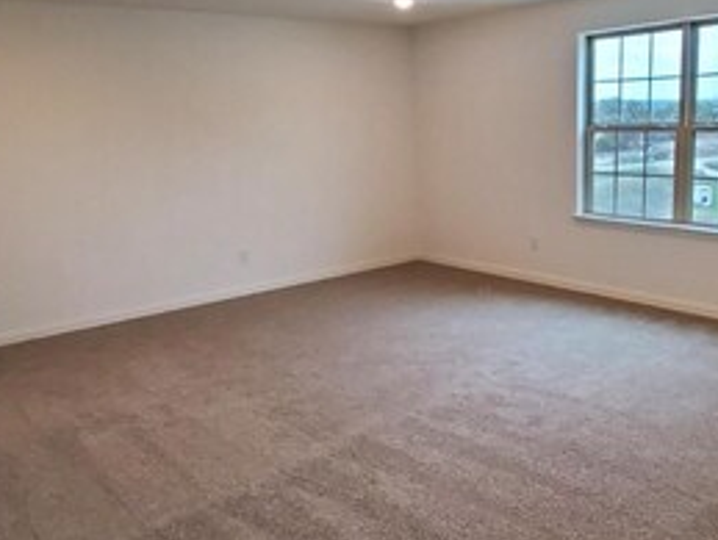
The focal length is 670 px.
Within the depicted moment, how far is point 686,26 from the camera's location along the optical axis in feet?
13.5

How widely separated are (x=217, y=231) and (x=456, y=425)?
10.2ft

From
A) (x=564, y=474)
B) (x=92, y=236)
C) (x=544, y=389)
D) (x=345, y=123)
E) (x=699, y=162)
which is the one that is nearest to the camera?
(x=564, y=474)

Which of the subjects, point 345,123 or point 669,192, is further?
point 345,123

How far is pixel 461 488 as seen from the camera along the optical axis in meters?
2.54

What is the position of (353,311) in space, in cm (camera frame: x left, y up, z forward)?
(-2, -29, 501)

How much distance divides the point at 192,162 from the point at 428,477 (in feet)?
11.6

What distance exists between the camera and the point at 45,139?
482 cm

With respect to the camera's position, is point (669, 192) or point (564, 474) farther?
point (669, 192)

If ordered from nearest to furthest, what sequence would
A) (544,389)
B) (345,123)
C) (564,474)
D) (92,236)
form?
1. (564,474)
2. (544,389)
3. (92,236)
4. (345,123)

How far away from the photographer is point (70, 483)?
9.53 feet

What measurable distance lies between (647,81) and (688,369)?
219cm

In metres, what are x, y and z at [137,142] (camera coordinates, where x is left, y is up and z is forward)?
(1.55, 0.96, 5.13)

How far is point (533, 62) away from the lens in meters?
5.09

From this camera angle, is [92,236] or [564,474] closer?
[564,474]

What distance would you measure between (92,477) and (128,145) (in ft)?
9.37

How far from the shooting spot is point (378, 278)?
19.6 feet

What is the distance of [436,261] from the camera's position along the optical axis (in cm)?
642

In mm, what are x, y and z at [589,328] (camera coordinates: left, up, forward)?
(-1539, -368, 4208)

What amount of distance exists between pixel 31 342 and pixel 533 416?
350cm

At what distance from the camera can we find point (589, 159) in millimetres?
4963

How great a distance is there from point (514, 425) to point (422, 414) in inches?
17.6

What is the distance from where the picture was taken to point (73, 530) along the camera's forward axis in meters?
2.58
